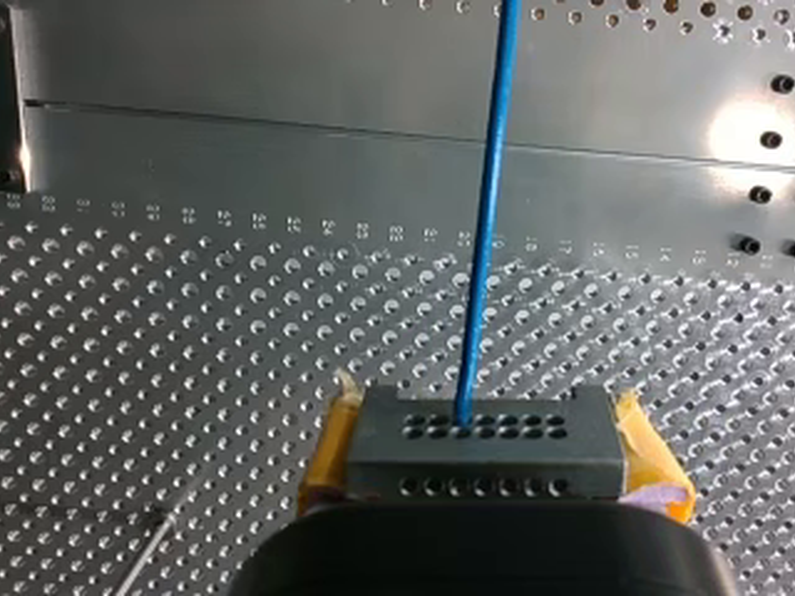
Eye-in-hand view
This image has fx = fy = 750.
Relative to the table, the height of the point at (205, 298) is 0.0 cm.
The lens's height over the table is 43.2 cm.
